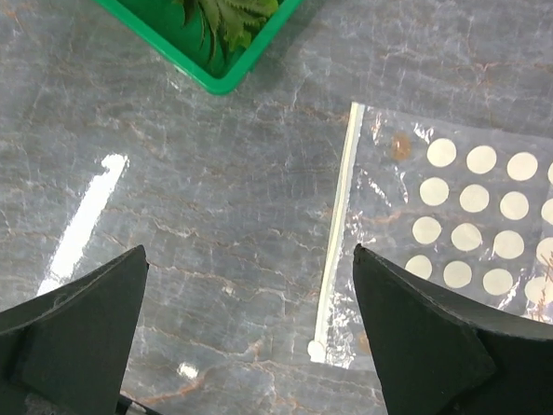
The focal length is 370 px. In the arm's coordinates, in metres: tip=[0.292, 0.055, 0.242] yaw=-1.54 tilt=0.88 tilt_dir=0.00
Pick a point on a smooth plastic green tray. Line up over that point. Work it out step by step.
Smooth plastic green tray: pixel (144, 7)
Going straight down, the gripper lands at: (243, 229)
Offset right in the image ≈ -0.098 m
Offset up in the image ≈ 0.225 m
Image right, in the arm's axes = (cos(yaw), sin(yaw)) = (cos(-1.54), sin(-1.54)) = (0.031, -1.000)
Image up, in the arm's axes = (-sin(yaw), cos(yaw)) = (1.000, 0.031)
Move = offset right · image right + offset up · image up = -0.098 · (0.031, -1.000) + 0.225 · (1.000, 0.031) = (0.222, 0.105) m
New position = tip + move = (0.292, 0.055) + (0.222, 0.105) = (0.514, 0.160) m
Length of the move = √(0.222² + 0.105²) = 0.246 m
Lined up before the move (within 0.02 m)? 0.246 ≥ 0.02, so no
